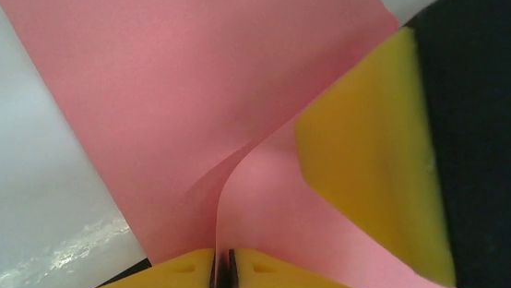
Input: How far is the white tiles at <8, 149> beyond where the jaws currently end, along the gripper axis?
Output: 1.2 cm more.
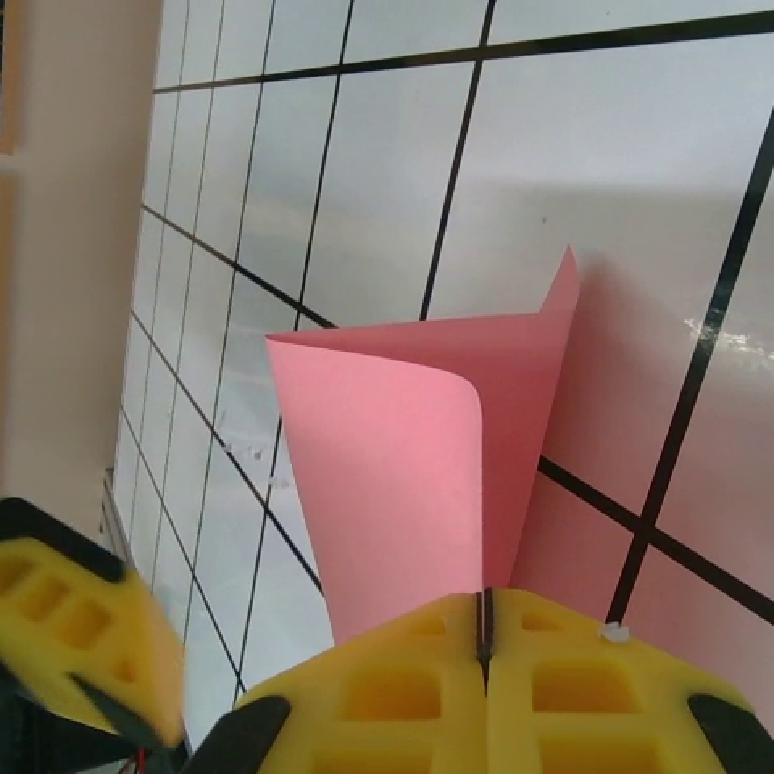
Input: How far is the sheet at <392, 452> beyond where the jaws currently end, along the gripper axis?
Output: 4.2 cm more.
